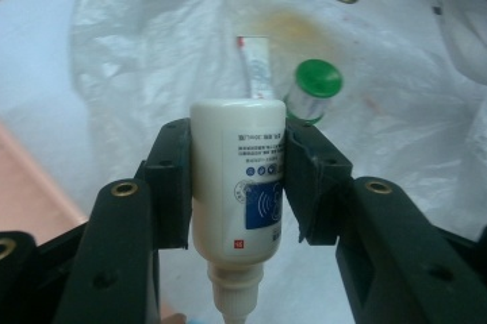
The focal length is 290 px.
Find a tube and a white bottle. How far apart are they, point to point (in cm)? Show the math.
Tube: pixel (257, 64), depth ≈ 29.2 cm
White bottle: pixel (238, 178), depth ≈ 9.3 cm
Difference across the image ≈ 10.8 cm
Depth difference = 29.2 - 9.3 = 19.9 cm
Total distance = √(difference across the image² + depth difference²) = √(10.8² + 19.9²) = 22.6 cm
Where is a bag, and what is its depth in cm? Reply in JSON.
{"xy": [407, 101], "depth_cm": 29.7}
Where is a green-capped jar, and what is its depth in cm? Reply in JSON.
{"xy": [314, 87], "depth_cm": 23.0}
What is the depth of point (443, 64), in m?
0.321
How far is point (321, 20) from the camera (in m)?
0.342
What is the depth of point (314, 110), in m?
0.245
